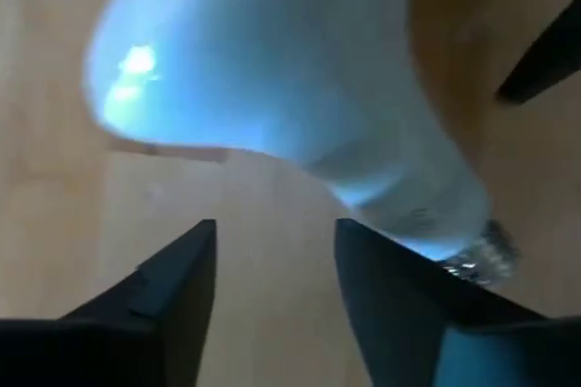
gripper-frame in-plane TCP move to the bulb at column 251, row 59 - left 0.009m and up 0.049m
